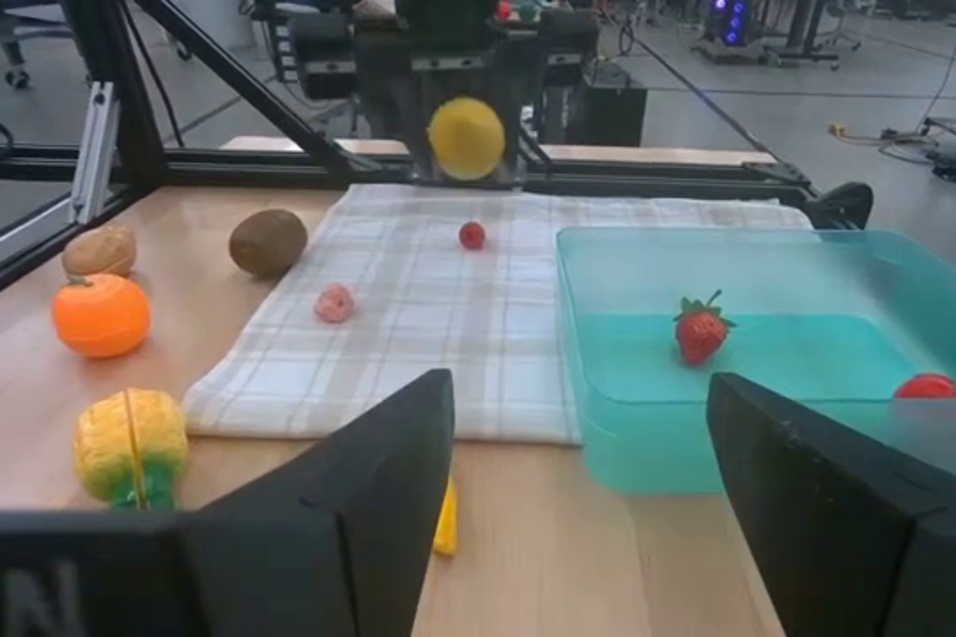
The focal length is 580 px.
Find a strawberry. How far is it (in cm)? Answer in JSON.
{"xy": [703, 328], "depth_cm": 37.5}
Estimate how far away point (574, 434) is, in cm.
32.9
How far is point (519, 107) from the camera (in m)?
0.351
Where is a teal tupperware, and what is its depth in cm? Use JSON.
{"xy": [855, 312], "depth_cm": 44.2}
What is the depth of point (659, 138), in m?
3.447
